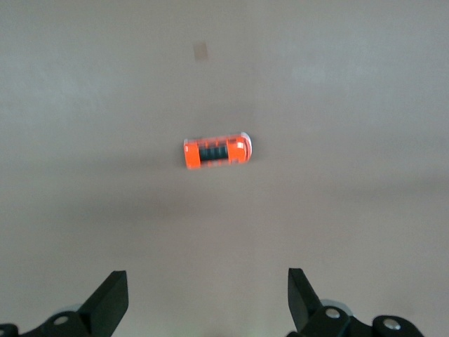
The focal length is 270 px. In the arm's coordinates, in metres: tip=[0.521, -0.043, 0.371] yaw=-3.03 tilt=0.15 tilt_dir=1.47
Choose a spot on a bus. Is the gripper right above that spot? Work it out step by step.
Bus: at (217, 150)
Spot straight below the gripper: (226, 162)
Error right in the picture: about -0.016 m
Error up in the picture: about 0.021 m
Picture right, in the arm's axes = (cos(yaw), sin(yaw)) = (cos(-3.03), sin(-3.03)) = (-0.994, -0.111)
Picture up, in the arm's axes = (-sin(yaw), cos(yaw)) = (0.111, -0.994)
Move = error right * picture right + error up * picture up = -0.016 * (-0.994, -0.111) + 0.021 * (0.111, -0.994) = (0.018, -0.019) m
Goal = tip + move = (0.521, -0.043) + (0.018, -0.019) = (0.539, -0.062) m
Distance to move = sqrt(0.018^2 + (-0.019)^2) = 0.026 m
Lined up (within 0.02 m)? 0.026 >= 0.02, so no
